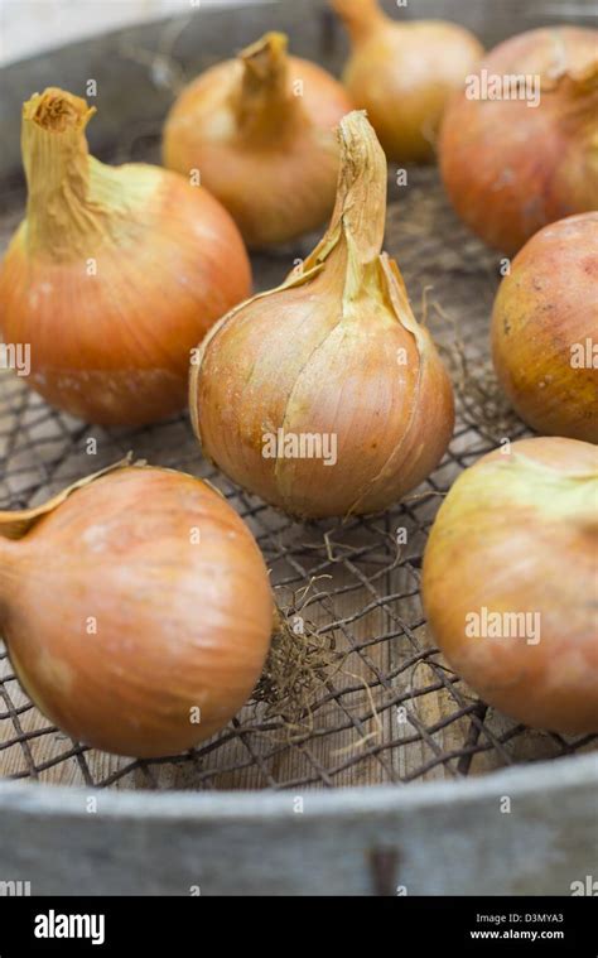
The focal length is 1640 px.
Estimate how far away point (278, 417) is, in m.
0.457
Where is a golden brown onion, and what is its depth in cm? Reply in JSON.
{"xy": [327, 370], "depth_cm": 45.3}
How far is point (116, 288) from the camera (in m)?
0.505
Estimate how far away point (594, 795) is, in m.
0.372
